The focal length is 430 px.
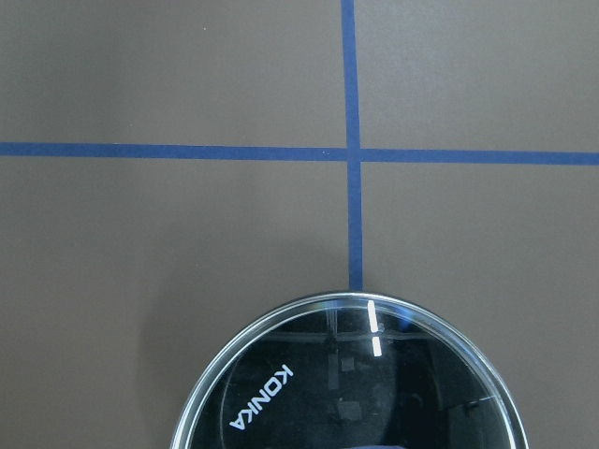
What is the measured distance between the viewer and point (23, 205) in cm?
30.5

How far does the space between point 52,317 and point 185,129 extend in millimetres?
160

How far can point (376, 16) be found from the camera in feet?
1.109

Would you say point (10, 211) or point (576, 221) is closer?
point (10, 211)

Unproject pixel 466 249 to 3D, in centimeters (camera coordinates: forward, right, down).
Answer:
(31.7, 12.2, 1.7)

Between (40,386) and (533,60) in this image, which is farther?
(533,60)

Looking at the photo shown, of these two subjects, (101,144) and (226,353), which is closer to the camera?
(226,353)

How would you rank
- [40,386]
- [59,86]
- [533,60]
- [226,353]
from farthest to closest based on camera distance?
[533,60]
[59,86]
[40,386]
[226,353]

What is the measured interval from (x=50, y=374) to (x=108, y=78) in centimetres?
21.3

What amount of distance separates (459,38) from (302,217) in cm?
18.8

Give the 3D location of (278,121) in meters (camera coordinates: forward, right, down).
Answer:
(0.323, -0.016, -0.078)

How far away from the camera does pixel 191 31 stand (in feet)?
1.078

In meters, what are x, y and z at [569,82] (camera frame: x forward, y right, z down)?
(0.339, 0.211, -0.113)

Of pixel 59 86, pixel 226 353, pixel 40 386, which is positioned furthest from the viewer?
pixel 59 86

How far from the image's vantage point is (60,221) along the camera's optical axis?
30.5cm

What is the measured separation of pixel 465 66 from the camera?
0.336 meters

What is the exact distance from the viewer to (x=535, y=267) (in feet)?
1.044

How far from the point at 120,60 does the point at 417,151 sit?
0.232 m

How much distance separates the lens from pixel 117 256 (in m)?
0.304

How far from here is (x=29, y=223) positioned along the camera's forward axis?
0.304 m

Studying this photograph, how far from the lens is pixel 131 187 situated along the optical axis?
311 mm

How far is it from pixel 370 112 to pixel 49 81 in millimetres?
238

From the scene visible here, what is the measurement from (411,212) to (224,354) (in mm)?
175
